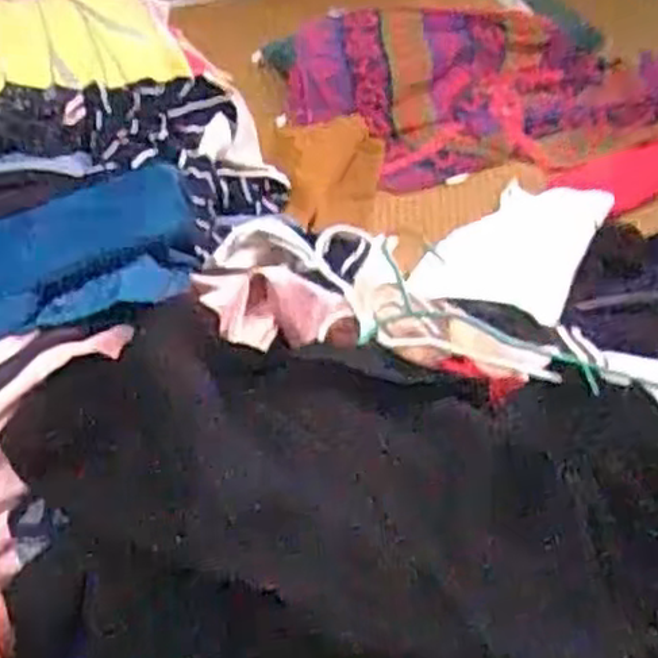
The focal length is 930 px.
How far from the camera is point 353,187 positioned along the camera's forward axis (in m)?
1.20

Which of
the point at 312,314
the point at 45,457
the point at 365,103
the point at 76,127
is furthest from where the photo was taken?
the point at 365,103

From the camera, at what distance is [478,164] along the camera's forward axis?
1248 mm

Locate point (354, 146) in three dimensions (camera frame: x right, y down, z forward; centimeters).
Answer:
(3.4, -24.1, 122.5)

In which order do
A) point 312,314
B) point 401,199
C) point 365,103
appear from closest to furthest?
point 312,314 → point 401,199 → point 365,103

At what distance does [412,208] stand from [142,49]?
42.8 centimetres

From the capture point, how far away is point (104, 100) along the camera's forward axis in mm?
1054

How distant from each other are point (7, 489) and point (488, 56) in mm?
1069

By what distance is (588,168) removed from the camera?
1.24m

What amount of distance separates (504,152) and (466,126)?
0.07m

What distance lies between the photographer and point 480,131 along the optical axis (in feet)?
4.17

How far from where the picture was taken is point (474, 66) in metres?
1.38

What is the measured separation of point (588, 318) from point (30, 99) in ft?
2.15

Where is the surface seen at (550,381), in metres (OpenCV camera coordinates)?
(0.170, 0.040, 0.713)

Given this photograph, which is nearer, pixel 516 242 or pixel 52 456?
pixel 52 456

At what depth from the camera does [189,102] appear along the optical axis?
3.717ft

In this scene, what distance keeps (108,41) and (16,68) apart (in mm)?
124

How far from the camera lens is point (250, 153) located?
112.8cm

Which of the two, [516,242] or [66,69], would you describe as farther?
[66,69]

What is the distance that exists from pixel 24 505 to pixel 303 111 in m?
0.91

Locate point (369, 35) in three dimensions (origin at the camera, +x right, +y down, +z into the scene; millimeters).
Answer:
(60, -436, 1377)

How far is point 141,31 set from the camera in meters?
1.26

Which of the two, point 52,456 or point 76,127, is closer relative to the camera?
point 52,456
